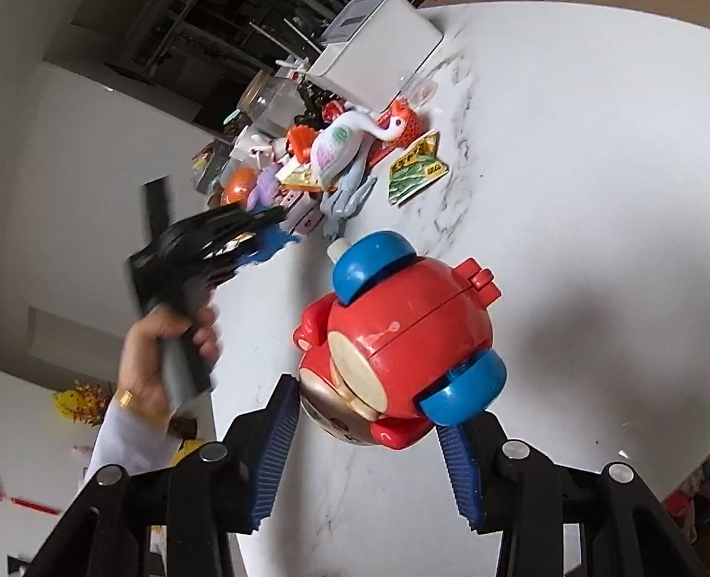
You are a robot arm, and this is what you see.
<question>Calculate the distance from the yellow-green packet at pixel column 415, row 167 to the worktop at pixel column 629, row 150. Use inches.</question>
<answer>8.1</answer>
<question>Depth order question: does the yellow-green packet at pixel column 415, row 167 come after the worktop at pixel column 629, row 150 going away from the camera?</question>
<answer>yep</answer>
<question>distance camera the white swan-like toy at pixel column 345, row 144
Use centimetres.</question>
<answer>38.0</answer>
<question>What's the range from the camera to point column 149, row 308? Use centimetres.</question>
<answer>26.8</answer>
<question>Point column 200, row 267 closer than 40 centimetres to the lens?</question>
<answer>yep</answer>
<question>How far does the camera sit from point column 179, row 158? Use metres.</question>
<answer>2.723</answer>
